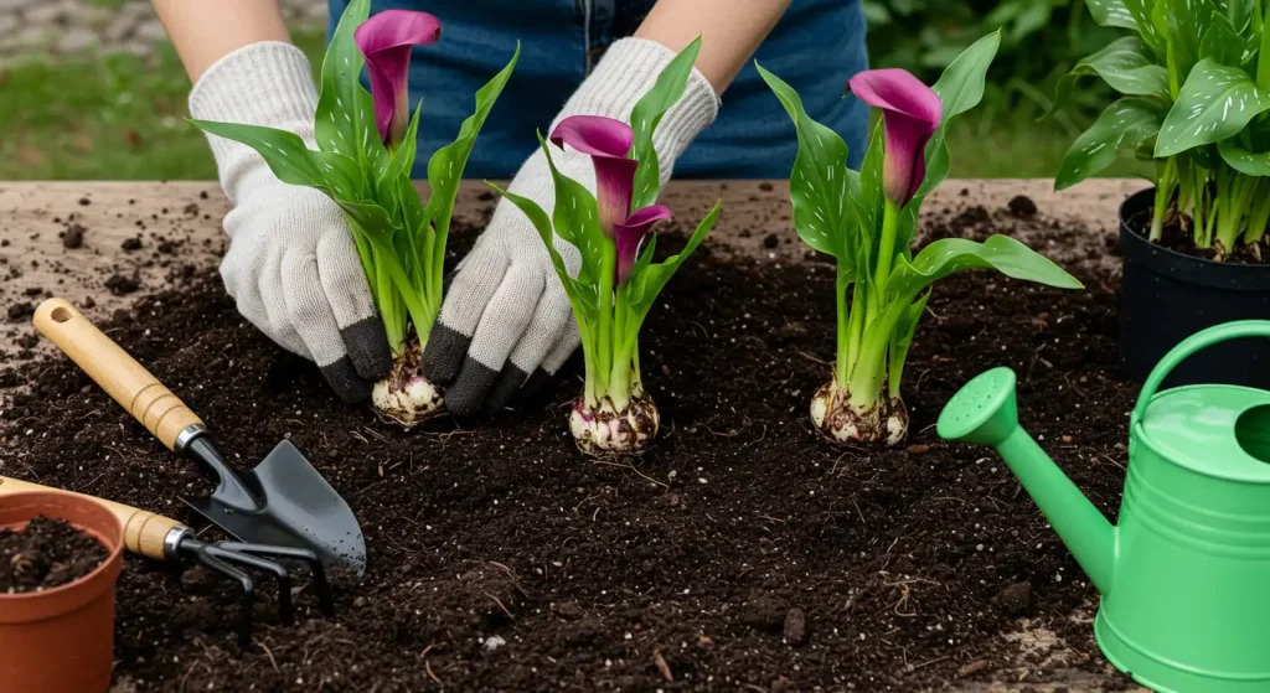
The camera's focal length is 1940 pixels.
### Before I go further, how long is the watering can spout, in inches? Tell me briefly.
Roughly 4.3 in.

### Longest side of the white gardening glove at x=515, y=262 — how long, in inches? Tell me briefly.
Roughly 9.2 in at its longest.

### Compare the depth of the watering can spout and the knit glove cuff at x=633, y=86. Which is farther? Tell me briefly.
Farther: the knit glove cuff

